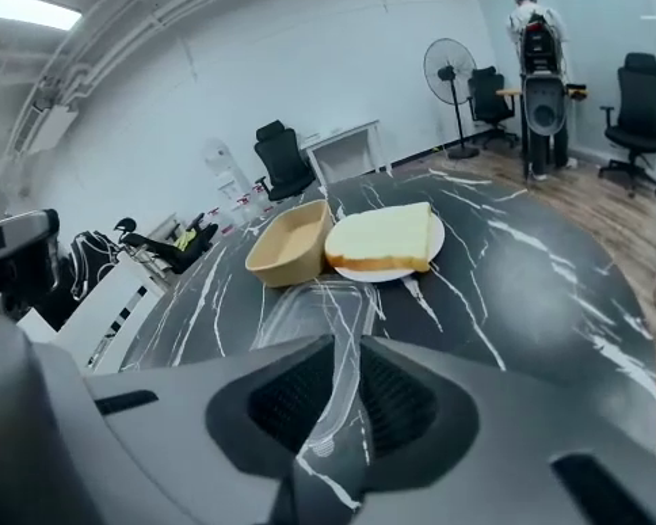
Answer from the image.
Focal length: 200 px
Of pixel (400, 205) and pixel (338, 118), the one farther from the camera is pixel (338, 118).
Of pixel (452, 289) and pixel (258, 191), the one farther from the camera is pixel (258, 191).
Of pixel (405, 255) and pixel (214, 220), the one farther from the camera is pixel (214, 220).
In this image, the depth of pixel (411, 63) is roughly 1.73m.
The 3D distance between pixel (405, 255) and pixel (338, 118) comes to 2.59m.
